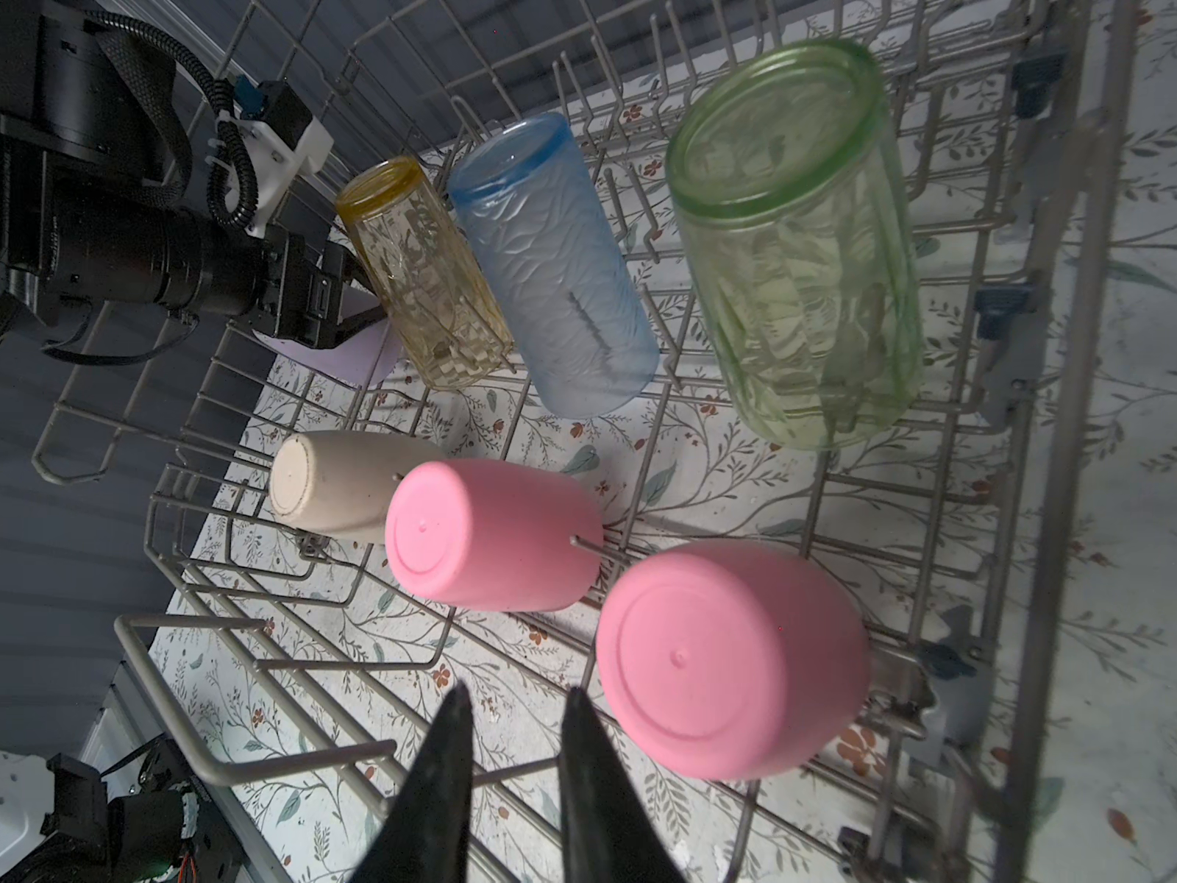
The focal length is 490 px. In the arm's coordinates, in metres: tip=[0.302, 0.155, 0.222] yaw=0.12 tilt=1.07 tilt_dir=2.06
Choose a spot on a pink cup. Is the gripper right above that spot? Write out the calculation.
Pink cup: at (730, 639)
Where the gripper would land: (647, 717)
Offset right in the image ≈ 0.027 m
Offset up in the image ≈ 0.018 m
Image right, in the arm's axes = (cos(yaw), sin(yaw)) = (cos(0.12), sin(0.12)) = (0.993, 0.120)
Image up, in the arm's axes = (-sin(yaw), cos(yaw)) = (-0.120, 0.993)
Move = offset right * image right + offset up * image up = 0.027 * (0.993, 0.120) + 0.018 * (-0.120, 0.993) = (0.025, 0.021) m
New position = tip + move = (0.302, 0.155) + (0.025, 0.021) = (0.327, 0.176) m
Distance to move = sqrt(0.025^2 + 0.021^2) = 0.033 m
Lined up (within 0.02 m)? 0.033 >= 0.02, so no
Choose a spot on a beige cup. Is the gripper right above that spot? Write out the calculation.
Beige cup: at (338, 470)
Where the gripper would land: (647, 717)
Offset right in the image ≈ -0.172 m
Offset up in the image ≈ 0.116 m
Image right, in the arm's axes = (cos(yaw), sin(yaw)) = (cos(0.12), sin(0.12)) = (0.993, 0.120)
Image up, in the arm's axes = (-sin(yaw), cos(yaw)) = (-0.120, 0.993)
Move = offset right * image right + offset up * image up = -0.172 * (0.993, 0.120) + 0.116 * (-0.120, 0.993) = (-0.185, 0.095) m
New position = tip + move = (0.302, 0.155) + (-0.185, 0.095) = (0.117, 0.250) m
Distance to move = sqrt((-0.185)^2 + 0.095^2) = 0.208 m
Lined up (within 0.02 m)? 0.208 >= 0.02, so no
